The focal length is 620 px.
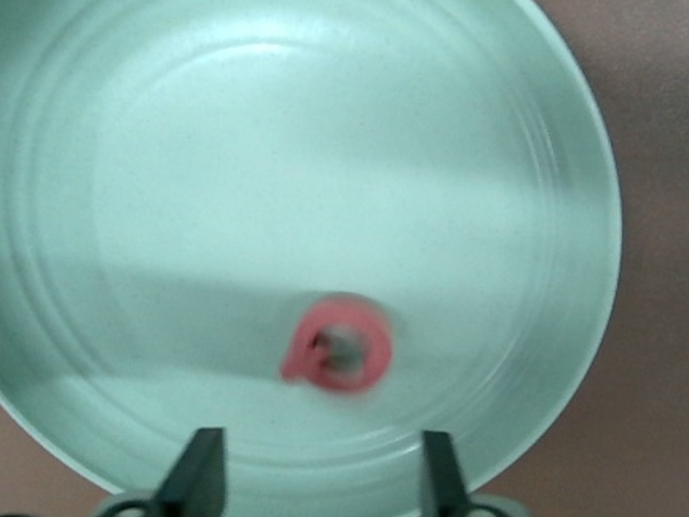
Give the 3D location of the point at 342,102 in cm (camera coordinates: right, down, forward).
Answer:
(-0.1, -4.5, 18.0)

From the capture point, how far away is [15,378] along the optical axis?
202 mm

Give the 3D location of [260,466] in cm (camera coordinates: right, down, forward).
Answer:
(-3.0, 7.5, 22.3)

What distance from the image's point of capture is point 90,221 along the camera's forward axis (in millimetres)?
199

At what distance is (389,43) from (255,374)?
4.63 inches

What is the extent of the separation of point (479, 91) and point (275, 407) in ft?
0.416

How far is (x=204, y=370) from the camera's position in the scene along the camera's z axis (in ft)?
0.711

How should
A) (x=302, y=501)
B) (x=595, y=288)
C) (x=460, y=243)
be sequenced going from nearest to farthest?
(x=595, y=288)
(x=460, y=243)
(x=302, y=501)

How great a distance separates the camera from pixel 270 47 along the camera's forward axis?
176 millimetres

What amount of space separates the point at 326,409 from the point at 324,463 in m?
0.021

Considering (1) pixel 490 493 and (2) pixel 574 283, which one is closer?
(2) pixel 574 283

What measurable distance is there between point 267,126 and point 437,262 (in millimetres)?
67

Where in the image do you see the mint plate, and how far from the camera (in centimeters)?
(37, 99), 18.3 centimeters

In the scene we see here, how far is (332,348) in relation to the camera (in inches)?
8.19

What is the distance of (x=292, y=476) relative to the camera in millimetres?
222

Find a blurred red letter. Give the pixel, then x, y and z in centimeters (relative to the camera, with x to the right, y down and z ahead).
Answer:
[342,345], at (-0.1, 2.9, 20.7)

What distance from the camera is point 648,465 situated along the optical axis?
226 millimetres

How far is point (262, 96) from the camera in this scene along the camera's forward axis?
0.594ft

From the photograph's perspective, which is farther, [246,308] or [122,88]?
[246,308]
